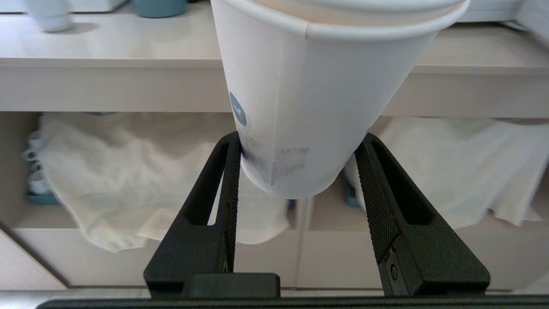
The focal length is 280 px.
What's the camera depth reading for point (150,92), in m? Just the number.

0.485

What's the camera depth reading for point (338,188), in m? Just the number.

0.881

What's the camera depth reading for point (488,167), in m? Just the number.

0.718

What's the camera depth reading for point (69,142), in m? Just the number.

0.762

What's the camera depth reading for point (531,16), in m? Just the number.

0.532

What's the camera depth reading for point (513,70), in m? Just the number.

0.451

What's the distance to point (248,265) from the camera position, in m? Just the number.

0.901

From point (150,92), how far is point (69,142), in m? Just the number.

0.453

